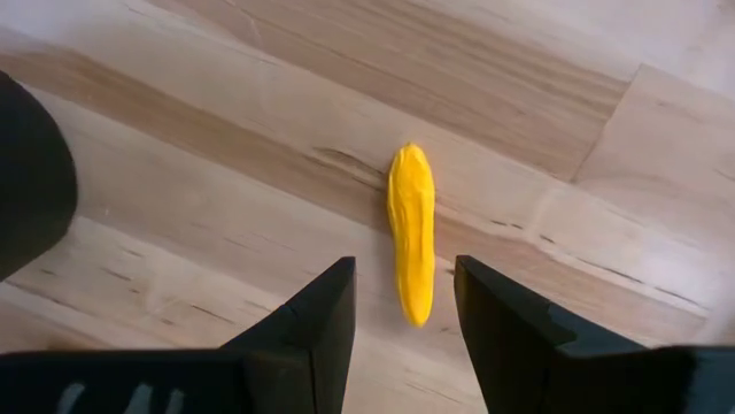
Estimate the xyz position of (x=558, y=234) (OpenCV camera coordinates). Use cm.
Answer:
(6.8, 1.0, 13.8)

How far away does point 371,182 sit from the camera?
13.8 centimetres

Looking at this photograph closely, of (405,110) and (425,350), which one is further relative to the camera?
(425,350)

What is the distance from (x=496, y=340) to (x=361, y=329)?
8.9cm

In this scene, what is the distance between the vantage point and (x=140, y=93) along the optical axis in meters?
0.135

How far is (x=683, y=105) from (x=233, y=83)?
0.153m

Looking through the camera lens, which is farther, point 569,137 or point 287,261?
point 287,261

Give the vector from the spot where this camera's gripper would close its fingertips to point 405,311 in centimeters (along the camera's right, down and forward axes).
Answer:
(0.1, 2.1, 3.4)

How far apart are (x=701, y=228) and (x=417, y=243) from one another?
0.103 metres

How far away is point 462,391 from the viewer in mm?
163

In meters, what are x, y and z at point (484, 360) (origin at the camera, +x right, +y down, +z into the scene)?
(0.025, 0.035, 0.085)

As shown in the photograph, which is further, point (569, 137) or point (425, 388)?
point (425, 388)

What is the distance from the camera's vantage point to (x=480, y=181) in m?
0.135

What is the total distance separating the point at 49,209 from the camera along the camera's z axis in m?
0.136

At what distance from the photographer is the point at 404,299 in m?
0.141

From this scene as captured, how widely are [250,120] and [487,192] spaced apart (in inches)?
3.54

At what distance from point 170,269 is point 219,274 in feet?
0.070

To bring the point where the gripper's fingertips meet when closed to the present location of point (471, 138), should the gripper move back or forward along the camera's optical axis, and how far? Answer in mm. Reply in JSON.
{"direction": "forward", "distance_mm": 21}

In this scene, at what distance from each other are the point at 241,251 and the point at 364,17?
0.099m

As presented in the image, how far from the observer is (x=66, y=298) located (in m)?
0.163

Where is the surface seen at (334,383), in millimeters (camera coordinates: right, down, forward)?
(-8, 36, 76)

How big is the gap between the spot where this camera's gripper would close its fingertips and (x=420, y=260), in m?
0.027

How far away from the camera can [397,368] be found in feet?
0.530

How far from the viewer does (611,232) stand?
0.447 ft

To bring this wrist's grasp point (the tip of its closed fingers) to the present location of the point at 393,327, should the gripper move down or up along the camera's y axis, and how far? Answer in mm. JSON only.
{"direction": "down", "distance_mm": 31}
